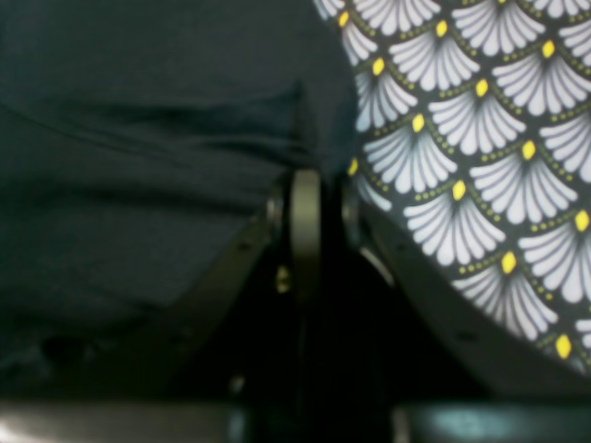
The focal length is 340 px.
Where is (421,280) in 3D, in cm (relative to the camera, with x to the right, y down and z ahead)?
(2.7, 1.3, 7.0)

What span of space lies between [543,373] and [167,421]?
52mm

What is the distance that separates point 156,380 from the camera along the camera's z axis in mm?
50

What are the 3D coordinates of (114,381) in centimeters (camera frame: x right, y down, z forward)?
(-2.5, 2.3, 5.0)

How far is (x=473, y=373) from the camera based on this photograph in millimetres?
48

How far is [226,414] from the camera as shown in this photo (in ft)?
0.123

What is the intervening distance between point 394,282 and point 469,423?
0.123 ft

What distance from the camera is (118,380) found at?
0.050 metres

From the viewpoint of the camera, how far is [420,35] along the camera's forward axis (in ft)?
0.625

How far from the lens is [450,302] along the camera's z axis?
0.064m

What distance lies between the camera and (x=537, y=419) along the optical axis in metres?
0.035

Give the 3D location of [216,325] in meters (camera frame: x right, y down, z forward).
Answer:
(-0.014, 0.019, 0.062)

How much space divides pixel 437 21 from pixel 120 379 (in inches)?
8.77

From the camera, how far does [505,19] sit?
0.182 meters

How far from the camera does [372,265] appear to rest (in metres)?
0.081
